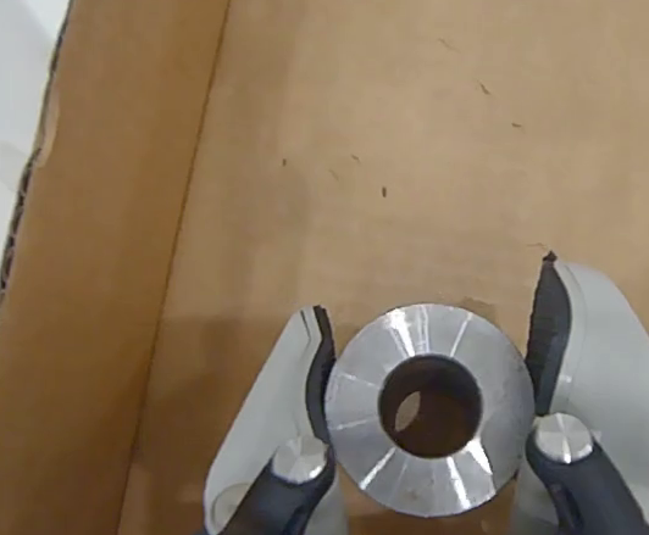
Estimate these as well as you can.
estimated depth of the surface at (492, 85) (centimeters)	16.0
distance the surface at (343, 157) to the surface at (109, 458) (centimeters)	9.3
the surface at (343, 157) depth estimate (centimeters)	16.2
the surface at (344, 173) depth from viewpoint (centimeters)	16.1
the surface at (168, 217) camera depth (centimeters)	15.4
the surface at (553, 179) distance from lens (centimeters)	15.5
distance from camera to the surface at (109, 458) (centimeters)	14.3
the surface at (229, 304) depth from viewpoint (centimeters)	15.9
